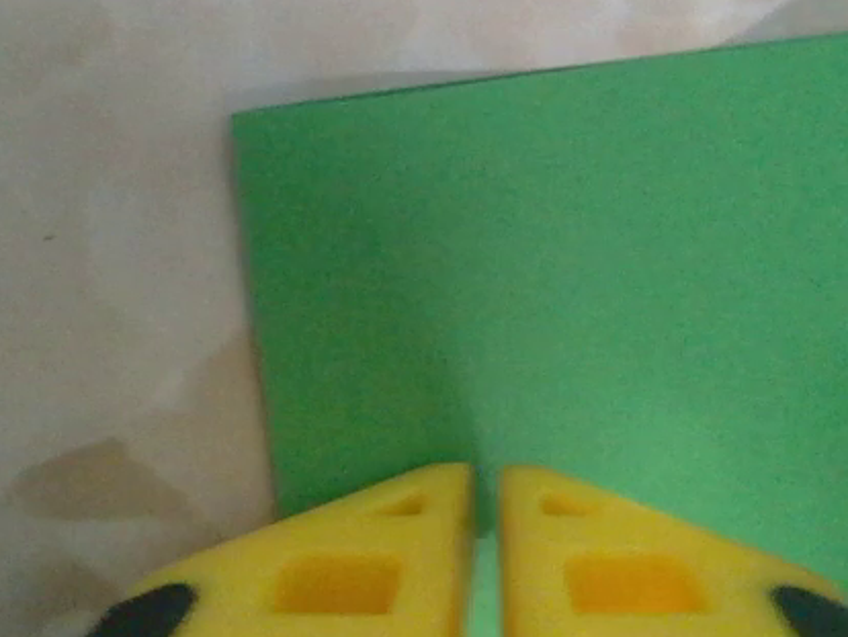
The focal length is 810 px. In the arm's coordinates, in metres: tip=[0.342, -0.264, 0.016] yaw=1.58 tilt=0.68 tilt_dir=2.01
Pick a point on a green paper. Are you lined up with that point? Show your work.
Green paper: pixel (672, 279)
Going straight down, the gripper lands at: (471, 496)
Offset right in the picture ≈ 0.020 m
Offset up in the picture ≈ 0.026 m
Picture right, in the arm's axes = (cos(yaw), sin(yaw)) = (cos(1.58), sin(1.58)) = (-0.009, 1.000)
Picture up, in the arm's axes = (-sin(yaw), cos(yaw)) = (-1.000, -0.009)
Move = offset right · picture right + offset up · picture up = 0.020 · (-0.009, 1.000) + 0.026 · (-1.000, -0.009) = (-0.026, 0.020) m
New position = tip + move = (0.342, -0.264) + (-0.026, 0.020) = (0.316, -0.244) m
Length of the move = √((-0.026)² + 0.020²) = 0.033 m
Lined up (within 0.02 m)? 0.033 ≥ 0.02, so no
